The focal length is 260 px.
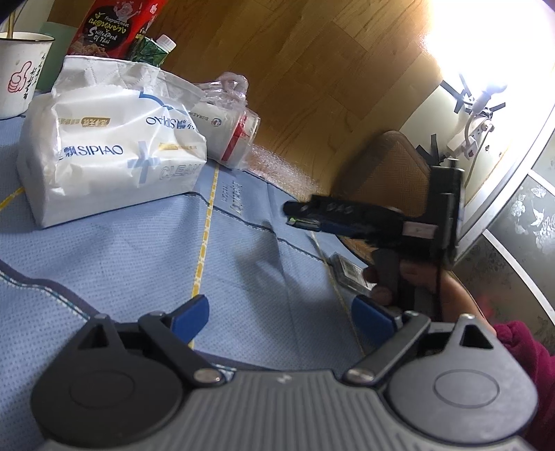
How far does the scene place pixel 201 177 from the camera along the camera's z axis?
0.942 ft

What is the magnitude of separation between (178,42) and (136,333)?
0.443 metres

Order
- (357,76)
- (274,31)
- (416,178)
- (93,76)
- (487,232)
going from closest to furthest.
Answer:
(93,76), (274,31), (357,76), (416,178), (487,232)

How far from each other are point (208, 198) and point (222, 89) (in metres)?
0.199

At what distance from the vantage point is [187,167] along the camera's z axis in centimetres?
20.7

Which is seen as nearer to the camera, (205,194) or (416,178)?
(205,194)

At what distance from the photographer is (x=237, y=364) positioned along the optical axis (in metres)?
0.136

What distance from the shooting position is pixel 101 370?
5.1cm

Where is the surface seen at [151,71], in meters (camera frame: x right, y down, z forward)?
(-0.098, -0.123, 0.143)

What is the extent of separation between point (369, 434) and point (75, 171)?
0.553ft

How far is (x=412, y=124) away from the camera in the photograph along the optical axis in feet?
1.607

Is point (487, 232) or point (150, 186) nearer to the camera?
point (150, 186)

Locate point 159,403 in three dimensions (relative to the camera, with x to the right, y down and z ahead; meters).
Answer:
(-0.029, 0.039, 0.046)

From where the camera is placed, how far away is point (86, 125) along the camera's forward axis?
113 millimetres

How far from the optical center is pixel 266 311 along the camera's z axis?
188 millimetres

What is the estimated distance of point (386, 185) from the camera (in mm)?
528

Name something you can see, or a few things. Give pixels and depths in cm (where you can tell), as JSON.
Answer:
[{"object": "blue cloth", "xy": [138, 263], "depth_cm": 14.3}, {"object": "dark red sleeve", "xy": [520, 343]}]

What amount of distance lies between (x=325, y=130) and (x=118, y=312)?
465mm
